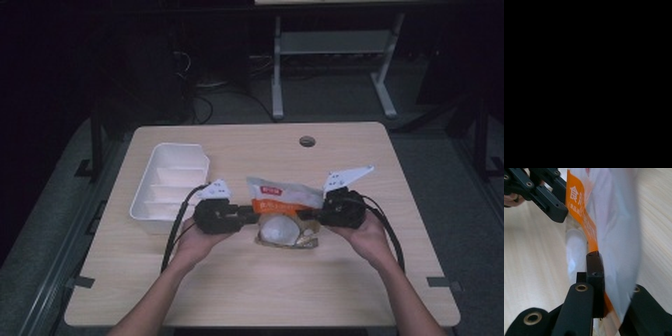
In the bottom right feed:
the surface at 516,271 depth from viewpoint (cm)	24.6
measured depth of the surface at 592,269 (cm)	8.4
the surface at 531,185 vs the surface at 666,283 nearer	surface at 531,185
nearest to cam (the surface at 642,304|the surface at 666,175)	surface at 642,304
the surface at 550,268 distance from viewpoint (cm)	24.0
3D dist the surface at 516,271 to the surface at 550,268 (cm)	5.8
